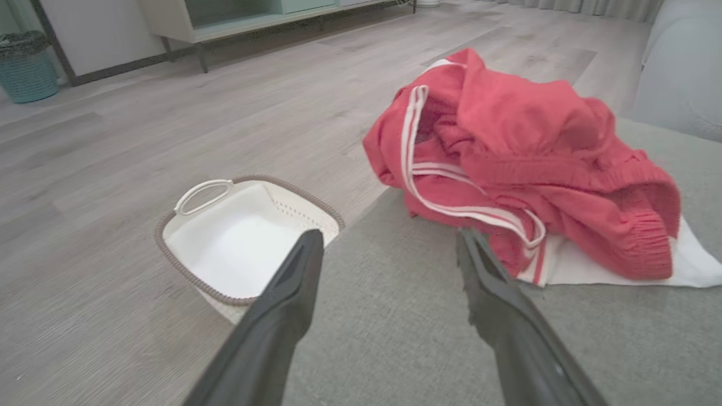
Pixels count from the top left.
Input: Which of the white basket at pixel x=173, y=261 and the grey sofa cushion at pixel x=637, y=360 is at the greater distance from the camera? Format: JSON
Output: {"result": "white basket"}
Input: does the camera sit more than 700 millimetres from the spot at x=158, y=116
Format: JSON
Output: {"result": true}
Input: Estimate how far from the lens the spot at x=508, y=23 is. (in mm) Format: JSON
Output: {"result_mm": 2503}
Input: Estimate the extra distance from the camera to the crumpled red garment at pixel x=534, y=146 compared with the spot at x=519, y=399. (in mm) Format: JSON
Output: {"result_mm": 132}
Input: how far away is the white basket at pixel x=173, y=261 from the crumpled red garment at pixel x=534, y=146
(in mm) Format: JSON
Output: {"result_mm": 524}
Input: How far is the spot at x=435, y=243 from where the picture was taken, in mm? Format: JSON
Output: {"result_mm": 245}
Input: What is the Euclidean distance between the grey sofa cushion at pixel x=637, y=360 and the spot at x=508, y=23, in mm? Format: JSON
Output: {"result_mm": 2926}
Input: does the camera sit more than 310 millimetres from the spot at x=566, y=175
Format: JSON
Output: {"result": false}
